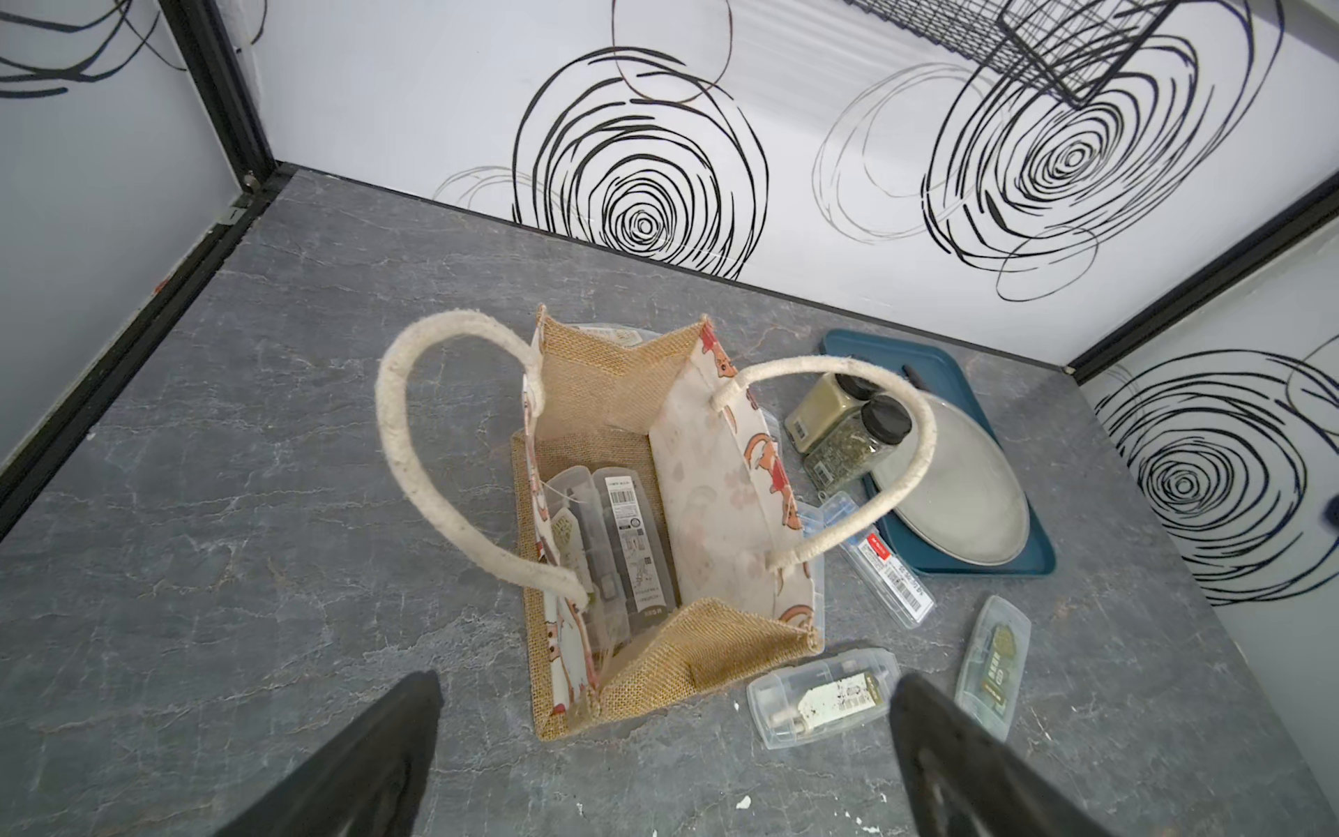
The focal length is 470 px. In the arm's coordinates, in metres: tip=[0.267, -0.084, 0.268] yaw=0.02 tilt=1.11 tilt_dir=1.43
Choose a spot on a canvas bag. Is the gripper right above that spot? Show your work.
Canvas bag: pixel (653, 408)
Going straight down, the gripper lands at: (540, 750)
Offset right in the image ≈ 0.054 m
Offset up in the image ≈ 0.224 m
Image right, in the arm's axes = (cos(yaw), sin(yaw)) = (cos(0.02), sin(0.02)) = (1.000, 0.020)
Image up, in the arm's axes = (-sin(yaw), cos(yaw)) = (-0.020, 1.000)
Move = offset right · image right + offset up · image up = 0.054 · (1.000, 0.020) + 0.224 · (-0.020, 1.000) = (0.050, 0.225) m
Target = tip + move = (0.267, -0.084) + (0.050, 0.225) = (0.317, 0.141) m
Distance to move = √(0.050² + 0.225²) = 0.230 m
Lined up (within 0.02 m)? 0.230 ≥ 0.02, so no
